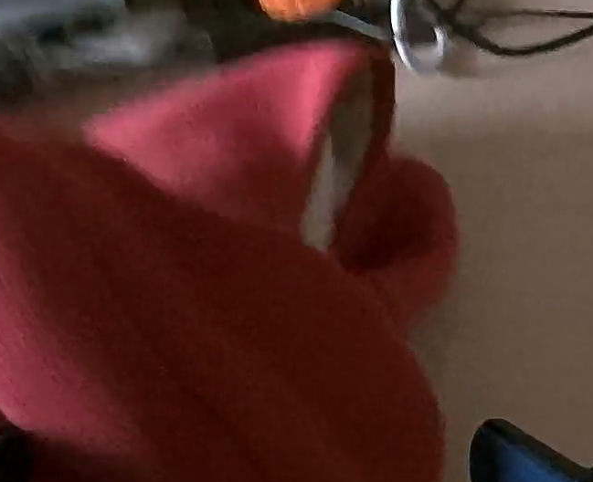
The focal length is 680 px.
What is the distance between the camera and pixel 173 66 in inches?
18.72

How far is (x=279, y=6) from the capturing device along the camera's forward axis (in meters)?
0.419

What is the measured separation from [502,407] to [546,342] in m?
0.034

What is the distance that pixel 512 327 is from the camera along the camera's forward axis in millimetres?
258

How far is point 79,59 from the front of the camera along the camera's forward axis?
1.599 ft

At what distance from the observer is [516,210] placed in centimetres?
30.2

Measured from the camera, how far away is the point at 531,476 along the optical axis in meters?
0.100

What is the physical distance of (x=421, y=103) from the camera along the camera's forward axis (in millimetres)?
374

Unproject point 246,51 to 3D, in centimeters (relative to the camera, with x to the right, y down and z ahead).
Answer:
(-3.2, -12.6, 43.9)

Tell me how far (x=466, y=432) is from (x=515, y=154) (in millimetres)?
156

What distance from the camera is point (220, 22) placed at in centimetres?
45.0

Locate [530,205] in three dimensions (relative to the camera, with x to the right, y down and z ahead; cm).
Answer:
(10.9, -1.7, 30.2)

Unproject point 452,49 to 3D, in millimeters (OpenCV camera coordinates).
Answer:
(99, -120, 407)

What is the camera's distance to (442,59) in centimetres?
40.2

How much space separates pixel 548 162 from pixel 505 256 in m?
0.067
